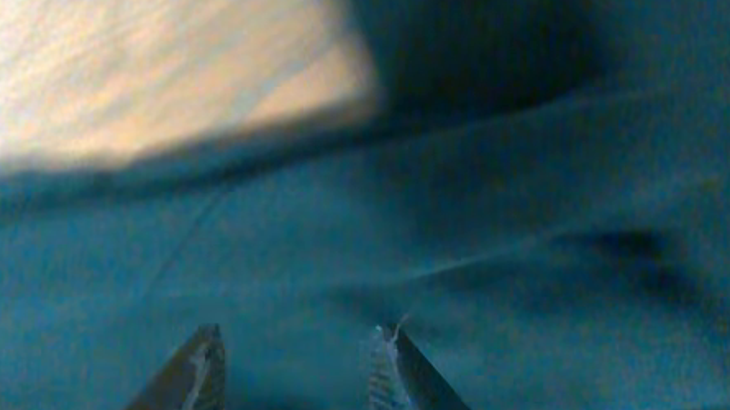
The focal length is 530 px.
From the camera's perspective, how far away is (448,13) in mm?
196

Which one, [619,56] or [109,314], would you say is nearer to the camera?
[619,56]

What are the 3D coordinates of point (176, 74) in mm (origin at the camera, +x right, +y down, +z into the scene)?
(-81, -56, 217)

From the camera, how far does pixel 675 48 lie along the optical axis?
18.4 cm

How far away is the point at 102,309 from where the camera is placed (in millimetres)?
224

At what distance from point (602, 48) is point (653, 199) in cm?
5.3

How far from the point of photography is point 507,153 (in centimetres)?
19.3

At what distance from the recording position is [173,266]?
0.218 metres

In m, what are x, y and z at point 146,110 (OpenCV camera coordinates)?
(-0.095, -0.041, 0.219)

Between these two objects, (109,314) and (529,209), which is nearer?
(529,209)

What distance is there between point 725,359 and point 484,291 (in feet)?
0.238

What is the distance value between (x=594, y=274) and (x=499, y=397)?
0.176 ft

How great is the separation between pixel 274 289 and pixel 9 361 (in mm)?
136

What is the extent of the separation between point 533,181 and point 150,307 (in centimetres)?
16.1

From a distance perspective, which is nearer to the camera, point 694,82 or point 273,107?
point 694,82

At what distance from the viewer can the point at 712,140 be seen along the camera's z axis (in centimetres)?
18.2

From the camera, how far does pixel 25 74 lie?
0.229 meters

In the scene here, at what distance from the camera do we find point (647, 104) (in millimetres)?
185

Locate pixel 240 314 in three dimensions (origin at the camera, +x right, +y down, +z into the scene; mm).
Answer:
(-51, 44, 214)

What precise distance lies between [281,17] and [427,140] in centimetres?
7.7

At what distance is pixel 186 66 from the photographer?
216 millimetres
